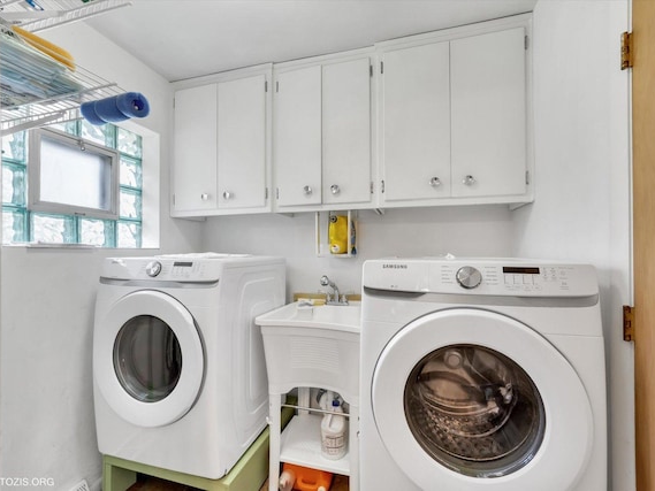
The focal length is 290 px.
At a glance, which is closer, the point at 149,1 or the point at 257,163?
the point at 149,1

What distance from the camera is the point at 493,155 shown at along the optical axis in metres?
1.40

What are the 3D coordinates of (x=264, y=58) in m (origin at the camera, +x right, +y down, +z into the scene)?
(-0.36, -1.09, 1.73)

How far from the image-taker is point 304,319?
146cm

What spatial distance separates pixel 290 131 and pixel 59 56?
3.57 feet

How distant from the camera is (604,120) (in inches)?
34.7

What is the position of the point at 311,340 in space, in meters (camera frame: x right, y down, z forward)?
(-0.07, 0.43, 1.34)

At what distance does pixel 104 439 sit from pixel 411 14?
7.84 ft

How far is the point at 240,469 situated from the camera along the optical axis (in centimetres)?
129

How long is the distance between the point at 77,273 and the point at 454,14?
7.02 feet

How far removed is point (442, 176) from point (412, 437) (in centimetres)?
115

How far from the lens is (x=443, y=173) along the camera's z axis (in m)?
1.47

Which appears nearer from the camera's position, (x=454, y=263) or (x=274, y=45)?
(x=454, y=263)

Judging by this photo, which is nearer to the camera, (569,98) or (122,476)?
(569,98)

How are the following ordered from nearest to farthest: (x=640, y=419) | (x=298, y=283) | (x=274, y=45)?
(x=640, y=419) < (x=274, y=45) < (x=298, y=283)

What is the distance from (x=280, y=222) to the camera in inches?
80.5

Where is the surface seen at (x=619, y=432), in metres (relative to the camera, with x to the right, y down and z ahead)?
(0.87, 0.56, 0.84)

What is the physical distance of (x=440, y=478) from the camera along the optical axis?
2.76 feet

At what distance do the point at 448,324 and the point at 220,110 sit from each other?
1781mm

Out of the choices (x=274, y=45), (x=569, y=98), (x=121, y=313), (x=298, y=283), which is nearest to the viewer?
(x=569, y=98)

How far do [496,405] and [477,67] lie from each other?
1.49m

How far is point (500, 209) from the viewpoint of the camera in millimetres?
1668

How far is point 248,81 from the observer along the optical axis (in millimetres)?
1801
